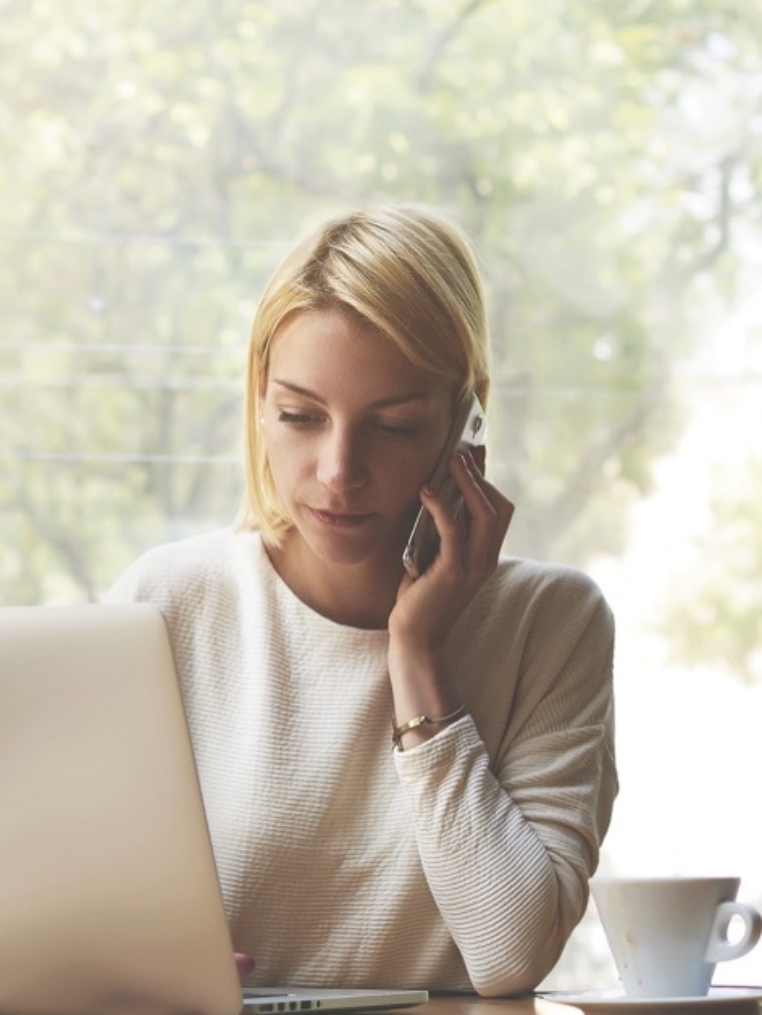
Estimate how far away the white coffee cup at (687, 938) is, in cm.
108.7
